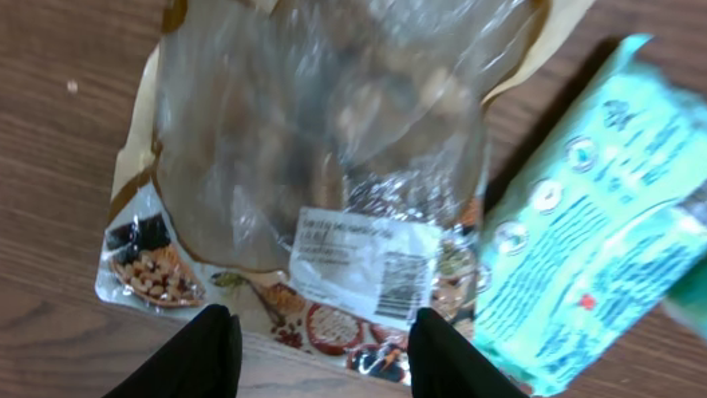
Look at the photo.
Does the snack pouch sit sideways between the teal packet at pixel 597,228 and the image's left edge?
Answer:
yes
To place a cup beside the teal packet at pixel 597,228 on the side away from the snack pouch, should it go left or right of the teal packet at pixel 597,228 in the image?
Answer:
right
